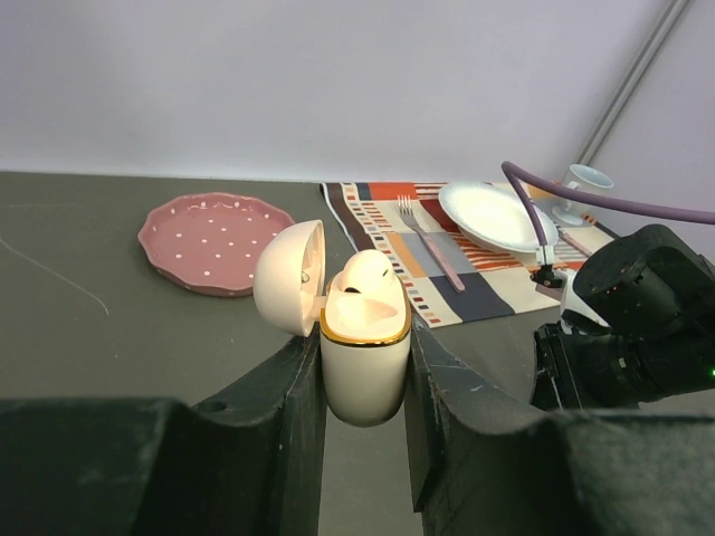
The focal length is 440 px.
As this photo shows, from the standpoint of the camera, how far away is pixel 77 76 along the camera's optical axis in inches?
21.80

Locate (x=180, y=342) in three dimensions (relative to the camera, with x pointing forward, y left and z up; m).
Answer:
(0.429, 0.181, -0.073)

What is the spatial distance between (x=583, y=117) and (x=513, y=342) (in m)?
0.604

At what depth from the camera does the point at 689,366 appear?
11.49 inches

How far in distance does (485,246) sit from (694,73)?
0.517 metres

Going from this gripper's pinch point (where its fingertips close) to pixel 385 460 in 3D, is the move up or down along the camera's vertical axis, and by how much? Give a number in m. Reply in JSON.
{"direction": "down", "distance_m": 0.152}

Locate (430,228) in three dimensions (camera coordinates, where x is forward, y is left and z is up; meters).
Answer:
(0.711, -0.110, 0.066)

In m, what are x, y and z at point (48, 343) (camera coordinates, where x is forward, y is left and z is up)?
(0.394, 0.287, -0.068)

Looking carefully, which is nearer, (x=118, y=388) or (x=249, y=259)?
(x=118, y=388)

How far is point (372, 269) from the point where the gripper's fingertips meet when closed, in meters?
0.030

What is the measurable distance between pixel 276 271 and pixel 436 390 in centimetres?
4.5

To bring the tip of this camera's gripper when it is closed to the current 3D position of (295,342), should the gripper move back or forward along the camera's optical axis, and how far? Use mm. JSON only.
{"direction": "back", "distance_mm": 33}

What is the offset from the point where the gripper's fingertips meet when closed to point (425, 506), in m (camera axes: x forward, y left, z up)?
(-0.067, -0.011, -0.026)

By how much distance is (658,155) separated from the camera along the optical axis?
32.69 inches

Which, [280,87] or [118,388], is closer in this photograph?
[118,388]

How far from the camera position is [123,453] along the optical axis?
3.2 centimetres

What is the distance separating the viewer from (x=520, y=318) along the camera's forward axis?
588 millimetres

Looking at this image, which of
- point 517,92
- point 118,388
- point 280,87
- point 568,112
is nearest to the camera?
point 118,388

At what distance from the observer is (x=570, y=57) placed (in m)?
0.798

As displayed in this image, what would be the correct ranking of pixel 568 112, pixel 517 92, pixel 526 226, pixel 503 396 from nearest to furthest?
pixel 503 396
pixel 526 226
pixel 517 92
pixel 568 112

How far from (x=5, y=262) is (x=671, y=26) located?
43.37 inches

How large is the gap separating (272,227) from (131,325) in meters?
0.228

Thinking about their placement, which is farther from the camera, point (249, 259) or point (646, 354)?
point (249, 259)

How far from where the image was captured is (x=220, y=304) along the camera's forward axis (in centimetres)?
48.0

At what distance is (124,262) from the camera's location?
493 millimetres

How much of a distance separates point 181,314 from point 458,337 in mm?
319

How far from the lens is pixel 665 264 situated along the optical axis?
275 mm
